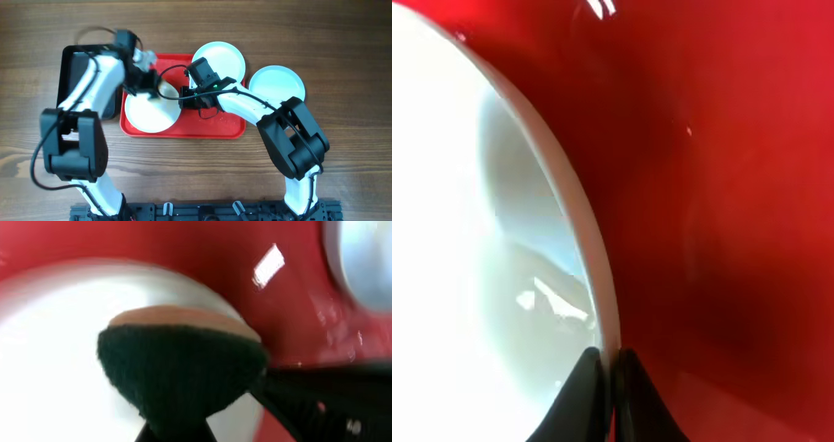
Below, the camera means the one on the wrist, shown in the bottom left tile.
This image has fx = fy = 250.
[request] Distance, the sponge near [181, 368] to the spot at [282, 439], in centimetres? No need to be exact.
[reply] 20 centimetres
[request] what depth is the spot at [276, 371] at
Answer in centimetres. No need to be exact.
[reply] 17 centimetres
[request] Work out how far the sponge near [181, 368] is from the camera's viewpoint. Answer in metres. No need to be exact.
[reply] 0.07 metres
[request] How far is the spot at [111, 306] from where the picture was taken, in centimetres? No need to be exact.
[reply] 14 centimetres
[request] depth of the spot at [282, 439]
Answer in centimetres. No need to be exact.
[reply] 24 centimetres
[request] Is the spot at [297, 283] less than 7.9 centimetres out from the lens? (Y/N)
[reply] N
